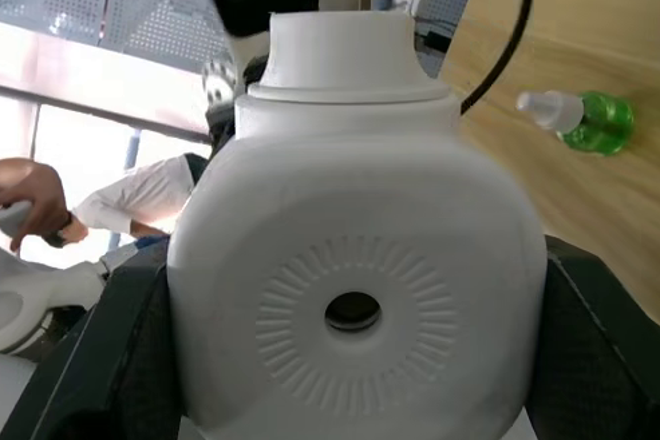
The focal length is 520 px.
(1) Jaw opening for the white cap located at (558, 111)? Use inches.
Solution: 1.1
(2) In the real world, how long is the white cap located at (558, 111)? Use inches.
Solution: 1.9
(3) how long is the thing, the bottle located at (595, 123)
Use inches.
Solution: 3.0
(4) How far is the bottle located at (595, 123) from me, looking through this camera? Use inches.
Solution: 15.1
